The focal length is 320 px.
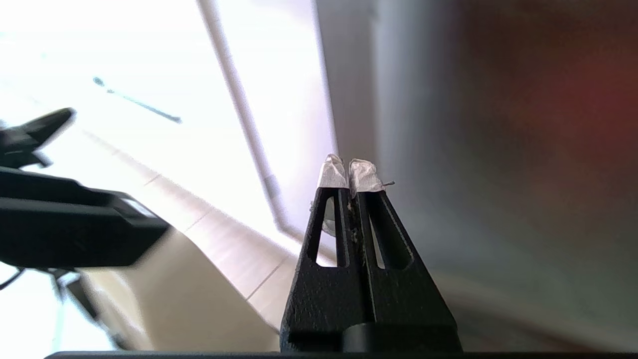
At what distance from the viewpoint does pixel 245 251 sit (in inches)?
67.18

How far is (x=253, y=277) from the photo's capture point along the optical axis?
1.580 metres

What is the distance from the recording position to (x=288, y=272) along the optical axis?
5.038 feet

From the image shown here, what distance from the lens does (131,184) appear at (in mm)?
2202

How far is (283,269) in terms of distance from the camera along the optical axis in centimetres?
158.2

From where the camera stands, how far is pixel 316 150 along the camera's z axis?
0.908 m
